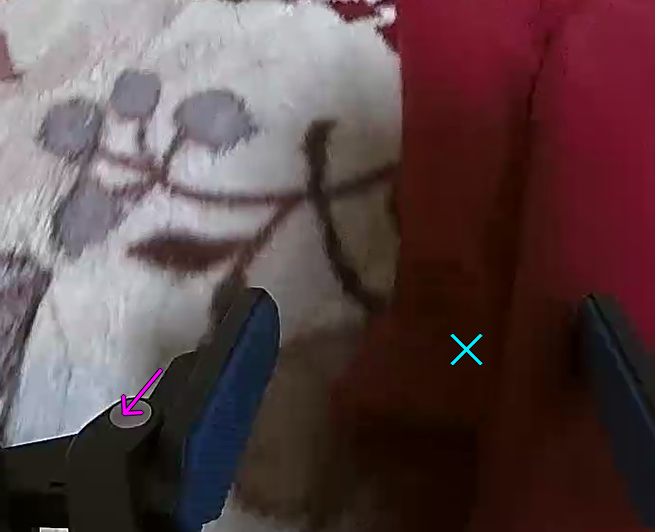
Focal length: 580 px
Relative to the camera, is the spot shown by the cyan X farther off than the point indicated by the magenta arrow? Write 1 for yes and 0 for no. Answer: 1
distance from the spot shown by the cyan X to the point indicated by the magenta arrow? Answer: 7.9 centimeters
